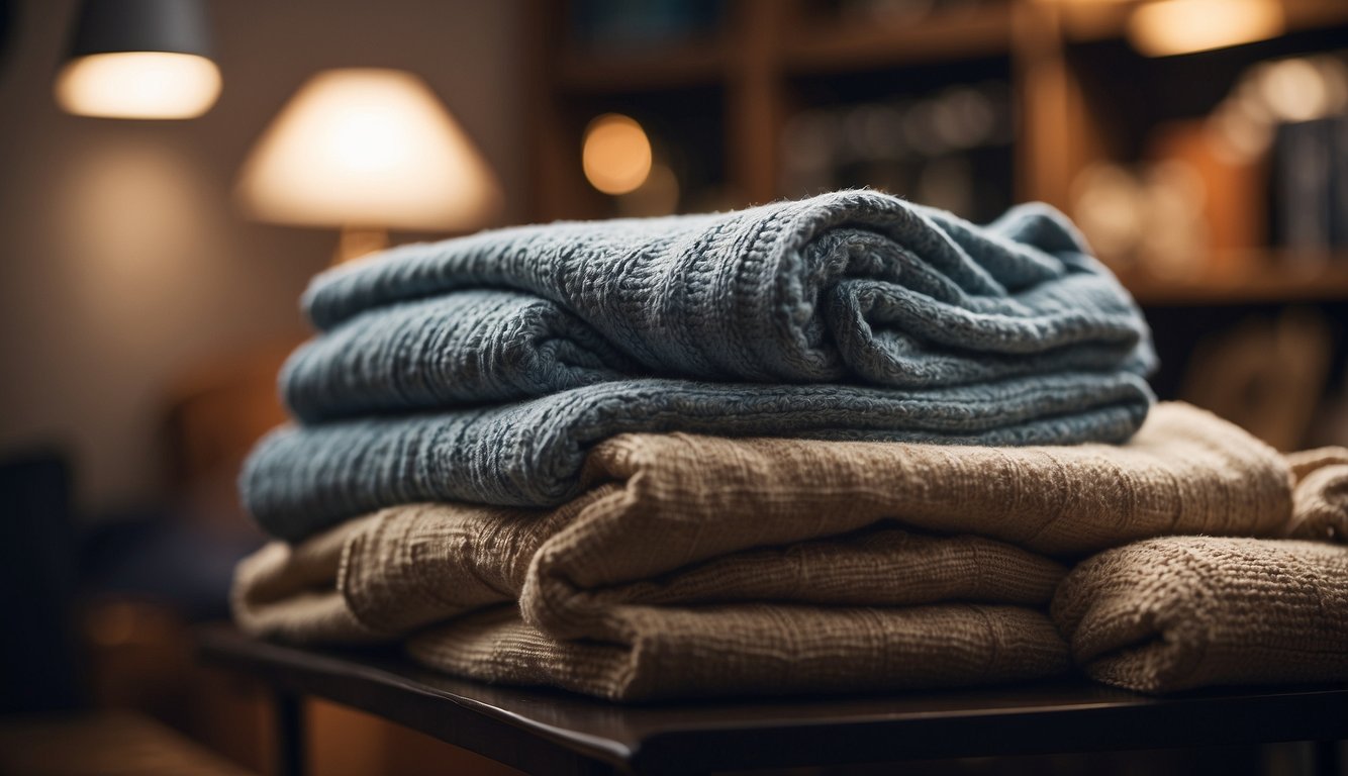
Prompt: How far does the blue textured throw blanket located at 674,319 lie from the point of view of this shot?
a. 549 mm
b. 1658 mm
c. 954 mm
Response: c

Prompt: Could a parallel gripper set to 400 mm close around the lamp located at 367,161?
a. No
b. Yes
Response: b

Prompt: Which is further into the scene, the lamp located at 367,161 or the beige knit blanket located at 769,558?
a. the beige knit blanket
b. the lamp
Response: b

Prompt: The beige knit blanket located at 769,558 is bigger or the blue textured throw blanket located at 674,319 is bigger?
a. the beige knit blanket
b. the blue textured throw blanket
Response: a

